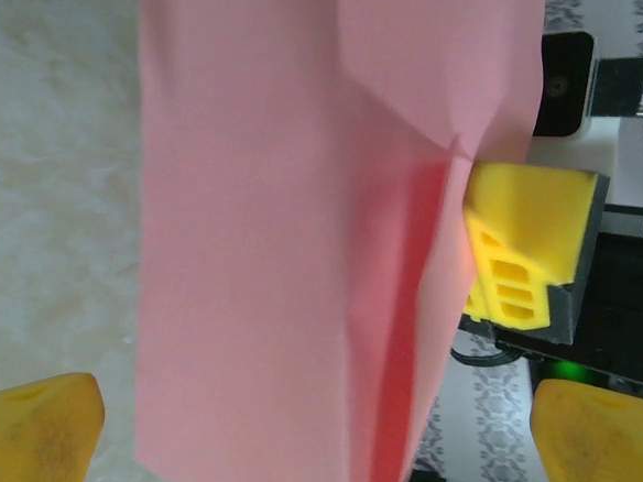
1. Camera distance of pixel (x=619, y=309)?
15.3 cm.
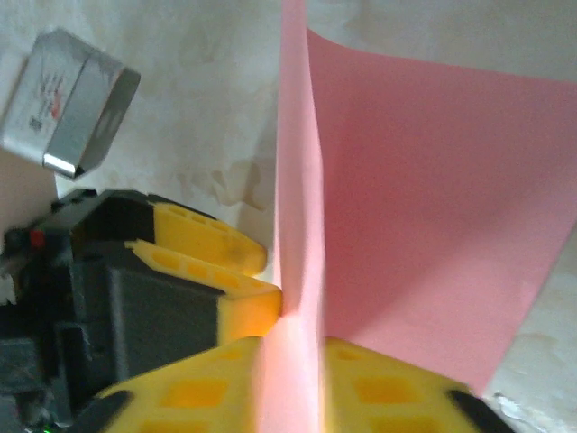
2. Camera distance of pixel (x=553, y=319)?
11.6 cm.
